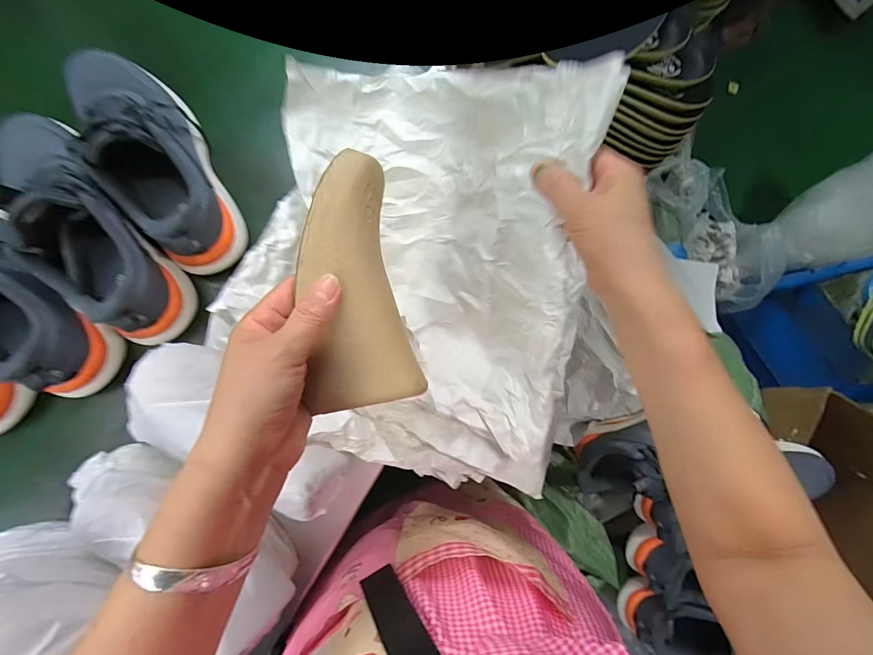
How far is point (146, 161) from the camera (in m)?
0.407
